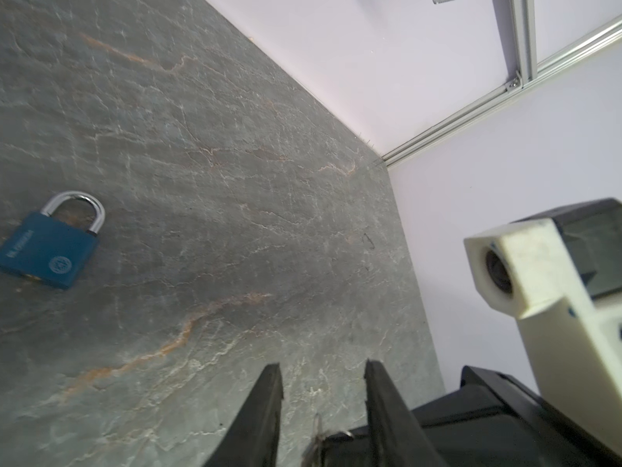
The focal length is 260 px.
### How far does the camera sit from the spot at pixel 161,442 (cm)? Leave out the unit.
19.1

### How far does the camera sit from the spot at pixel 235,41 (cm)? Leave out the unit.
41.3

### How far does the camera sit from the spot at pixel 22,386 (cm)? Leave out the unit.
15.4

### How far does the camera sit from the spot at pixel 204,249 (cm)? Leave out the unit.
26.2

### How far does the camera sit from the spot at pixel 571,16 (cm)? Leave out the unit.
51.3

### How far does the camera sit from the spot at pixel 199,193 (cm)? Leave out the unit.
27.8

